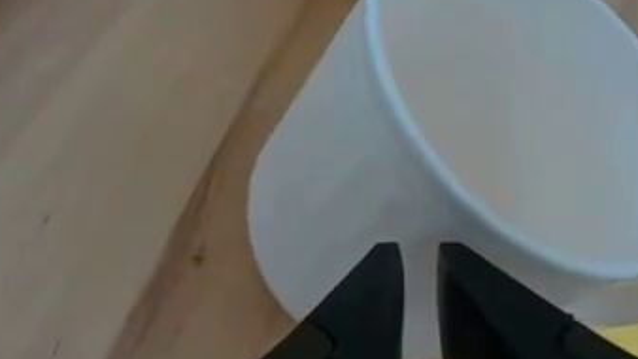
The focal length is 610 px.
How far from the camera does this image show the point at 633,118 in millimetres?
146

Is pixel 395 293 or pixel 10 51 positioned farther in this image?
pixel 10 51

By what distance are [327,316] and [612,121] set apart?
4.31 inches

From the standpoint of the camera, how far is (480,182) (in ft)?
0.571

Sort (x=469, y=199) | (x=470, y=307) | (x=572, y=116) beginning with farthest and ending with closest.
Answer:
(x=572, y=116)
(x=469, y=199)
(x=470, y=307)

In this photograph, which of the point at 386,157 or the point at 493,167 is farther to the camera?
the point at 493,167

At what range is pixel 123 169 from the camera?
0.178m

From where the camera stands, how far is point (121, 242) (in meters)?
0.168

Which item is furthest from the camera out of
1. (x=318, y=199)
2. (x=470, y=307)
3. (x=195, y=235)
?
(x=195, y=235)

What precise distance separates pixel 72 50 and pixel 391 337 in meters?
0.156

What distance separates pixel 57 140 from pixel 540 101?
0.133 metres

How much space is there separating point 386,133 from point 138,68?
11.3 centimetres

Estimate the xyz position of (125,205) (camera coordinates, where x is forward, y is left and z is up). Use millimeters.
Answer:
(173, 53, -7)

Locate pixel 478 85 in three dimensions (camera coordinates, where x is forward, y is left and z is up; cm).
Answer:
(16.4, -4.4, 2.6)

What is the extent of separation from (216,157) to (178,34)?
0.047 m

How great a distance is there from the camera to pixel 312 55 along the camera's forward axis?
22.9 centimetres

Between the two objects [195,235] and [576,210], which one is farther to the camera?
[195,235]

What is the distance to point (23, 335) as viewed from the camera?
0.148 meters

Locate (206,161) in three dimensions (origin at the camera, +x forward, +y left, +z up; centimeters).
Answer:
(19.0, 3.4, 0.6)

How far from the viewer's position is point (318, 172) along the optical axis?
0.432ft

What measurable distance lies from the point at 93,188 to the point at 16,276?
1.19 inches

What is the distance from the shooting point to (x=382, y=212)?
11.8 centimetres

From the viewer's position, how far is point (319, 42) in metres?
0.233
